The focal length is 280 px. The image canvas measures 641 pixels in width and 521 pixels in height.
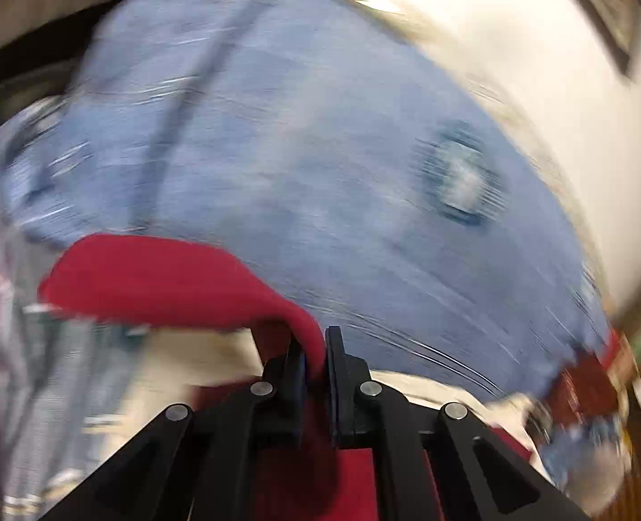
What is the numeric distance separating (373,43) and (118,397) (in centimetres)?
44.8

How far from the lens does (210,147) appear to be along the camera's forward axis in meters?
0.241

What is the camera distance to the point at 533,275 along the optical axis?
386 millimetres

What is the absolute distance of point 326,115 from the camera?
25.4 centimetres

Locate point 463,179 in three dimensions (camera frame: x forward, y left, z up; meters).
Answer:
(0.306, -0.180, 0.102)

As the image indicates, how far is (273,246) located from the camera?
277 mm

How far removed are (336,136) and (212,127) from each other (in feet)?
0.411

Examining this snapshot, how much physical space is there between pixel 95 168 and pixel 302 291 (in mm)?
258

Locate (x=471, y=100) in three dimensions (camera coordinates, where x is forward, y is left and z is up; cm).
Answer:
(29.2, -20.7, 21.9)

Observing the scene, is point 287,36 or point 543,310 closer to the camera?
point 287,36

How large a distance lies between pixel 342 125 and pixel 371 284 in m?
0.179

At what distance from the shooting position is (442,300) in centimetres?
35.3

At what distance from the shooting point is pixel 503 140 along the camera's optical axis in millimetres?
317

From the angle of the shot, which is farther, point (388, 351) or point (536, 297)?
point (536, 297)

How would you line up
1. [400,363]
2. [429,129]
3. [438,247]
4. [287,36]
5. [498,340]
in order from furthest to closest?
[498,340], [400,363], [438,247], [429,129], [287,36]

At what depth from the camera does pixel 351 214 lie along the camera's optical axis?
0.951 feet

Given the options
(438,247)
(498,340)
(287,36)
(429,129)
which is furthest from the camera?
(498,340)

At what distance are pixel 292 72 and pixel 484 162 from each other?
0.263m

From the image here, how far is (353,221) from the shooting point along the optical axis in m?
0.292

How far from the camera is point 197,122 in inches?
9.13

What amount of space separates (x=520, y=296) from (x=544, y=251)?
0.098m

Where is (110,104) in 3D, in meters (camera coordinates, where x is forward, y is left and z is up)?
(0.188, 0.213, 0.160)

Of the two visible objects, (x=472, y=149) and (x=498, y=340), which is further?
(x=498, y=340)
